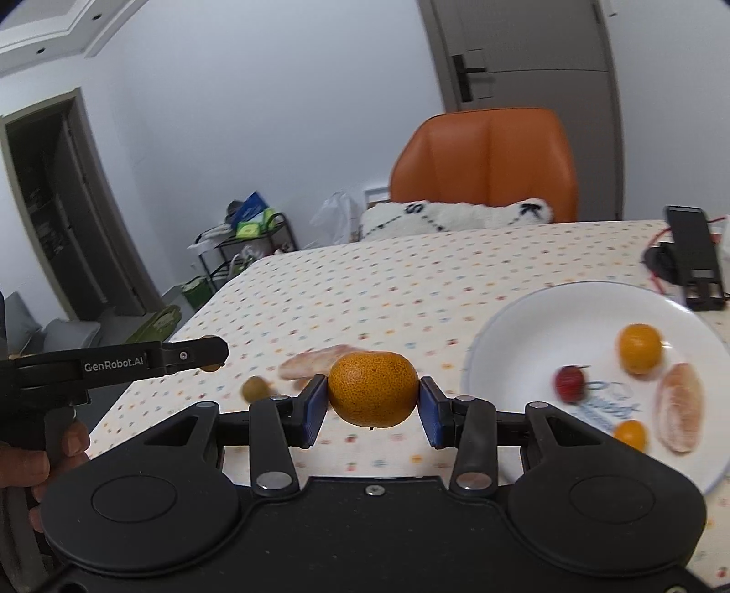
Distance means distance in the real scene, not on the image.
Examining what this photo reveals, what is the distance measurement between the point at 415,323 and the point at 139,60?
264.0 centimetres

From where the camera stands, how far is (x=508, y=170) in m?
0.695

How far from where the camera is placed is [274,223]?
1868 millimetres

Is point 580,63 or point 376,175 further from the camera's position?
point 376,175

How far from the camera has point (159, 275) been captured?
2434mm

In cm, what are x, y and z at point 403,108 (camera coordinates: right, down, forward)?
(13.3, -93.4, 146.1)

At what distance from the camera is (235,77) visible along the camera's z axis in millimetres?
1504

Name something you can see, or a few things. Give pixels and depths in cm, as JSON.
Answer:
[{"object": "plate", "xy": [511, 338], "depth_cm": 24.4}, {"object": "orange", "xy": [373, 395], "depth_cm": 12.5}]

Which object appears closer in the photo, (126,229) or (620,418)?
(620,418)

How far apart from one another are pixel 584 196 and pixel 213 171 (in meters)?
2.165

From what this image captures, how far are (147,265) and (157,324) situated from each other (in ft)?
1.661

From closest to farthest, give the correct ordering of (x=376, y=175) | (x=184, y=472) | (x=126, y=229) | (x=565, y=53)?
(x=184, y=472) → (x=565, y=53) → (x=376, y=175) → (x=126, y=229)

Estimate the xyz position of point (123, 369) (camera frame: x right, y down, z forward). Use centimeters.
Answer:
(-12.4, 3.3, 13.2)

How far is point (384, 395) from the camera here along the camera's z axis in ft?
0.412

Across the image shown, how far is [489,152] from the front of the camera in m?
0.726

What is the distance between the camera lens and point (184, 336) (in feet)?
1.414

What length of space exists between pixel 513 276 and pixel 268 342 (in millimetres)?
286

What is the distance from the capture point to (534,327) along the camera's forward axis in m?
0.250
